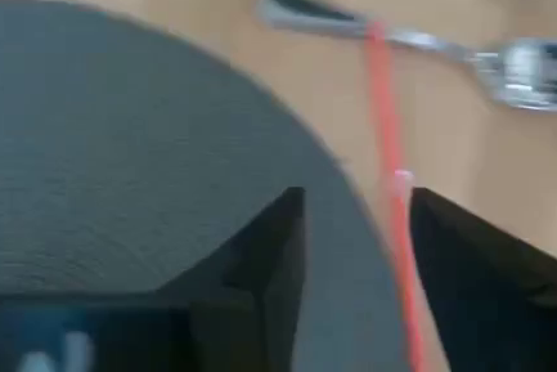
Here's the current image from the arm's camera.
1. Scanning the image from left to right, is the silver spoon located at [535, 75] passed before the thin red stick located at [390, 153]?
no
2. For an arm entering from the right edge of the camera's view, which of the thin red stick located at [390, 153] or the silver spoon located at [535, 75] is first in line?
the silver spoon
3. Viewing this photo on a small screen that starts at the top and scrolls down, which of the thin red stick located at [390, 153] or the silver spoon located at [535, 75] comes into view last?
the thin red stick
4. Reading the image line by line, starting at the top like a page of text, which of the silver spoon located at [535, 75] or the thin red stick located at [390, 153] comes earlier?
the silver spoon
